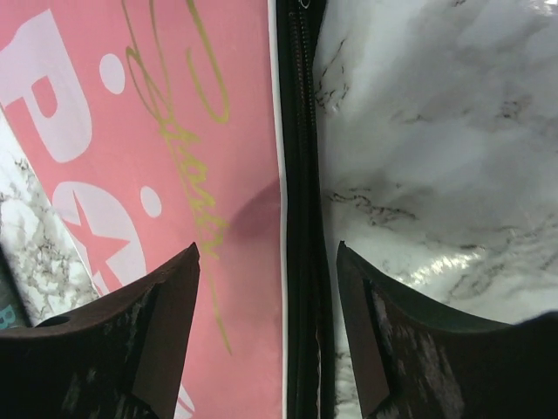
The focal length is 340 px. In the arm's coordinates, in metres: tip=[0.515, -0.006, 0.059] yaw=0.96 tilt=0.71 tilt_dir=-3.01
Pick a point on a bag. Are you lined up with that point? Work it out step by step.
Bag: at (163, 133)
Going straight down, the gripper lands at: (289, 239)
Gap right in the picture ≈ -0.070 m
Gap up in the picture ≈ 0.048 m
Picture right, in the arm's axes = (cos(yaw), sin(yaw)) = (cos(0.96), sin(0.96)) = (0.574, 0.819)
Picture up, in the arm's axes = (-sin(yaw), cos(yaw)) = (-0.819, 0.574)
Move = gap right × picture right + gap up × picture up = -0.070 × (0.574, 0.819) + 0.048 × (-0.819, 0.574) = (-0.079, -0.030) m
New position = tip + move = (0.515, -0.006) + (-0.079, -0.030) = (0.436, -0.036) m
Distance to move = √((-0.079)² + (-0.030)²) = 0.085 m
Lined up (within 0.02 m)? 0.085 ≥ 0.02, so no
